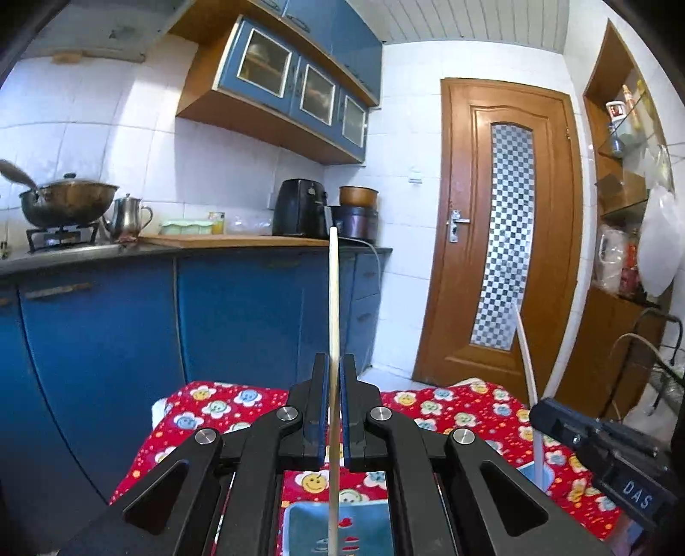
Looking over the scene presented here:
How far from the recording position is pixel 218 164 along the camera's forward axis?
102.3 cm

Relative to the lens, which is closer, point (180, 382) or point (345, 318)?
point (180, 382)

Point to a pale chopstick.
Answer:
[333,299]

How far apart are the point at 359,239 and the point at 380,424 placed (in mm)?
1364

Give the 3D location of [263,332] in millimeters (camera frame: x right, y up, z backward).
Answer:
(-227, -125, -802)

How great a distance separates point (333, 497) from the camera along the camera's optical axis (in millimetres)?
96

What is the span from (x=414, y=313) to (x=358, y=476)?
1.37m

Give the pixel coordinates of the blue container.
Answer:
[299, 526]

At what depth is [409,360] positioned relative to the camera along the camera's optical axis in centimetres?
157.7

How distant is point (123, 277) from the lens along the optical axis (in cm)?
40.0

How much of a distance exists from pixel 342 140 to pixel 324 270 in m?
0.79

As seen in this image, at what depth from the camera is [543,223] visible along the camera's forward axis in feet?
3.46

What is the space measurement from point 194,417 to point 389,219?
146.5 cm

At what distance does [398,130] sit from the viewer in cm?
139.1

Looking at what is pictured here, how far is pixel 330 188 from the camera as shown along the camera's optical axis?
169.1 centimetres

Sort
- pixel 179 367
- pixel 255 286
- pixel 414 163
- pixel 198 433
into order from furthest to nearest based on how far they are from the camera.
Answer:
pixel 414 163
pixel 255 286
pixel 179 367
pixel 198 433

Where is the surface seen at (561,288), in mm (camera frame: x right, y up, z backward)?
(1214, 28, -1041)

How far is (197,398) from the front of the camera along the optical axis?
13.05 inches

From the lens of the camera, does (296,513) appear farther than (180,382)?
No
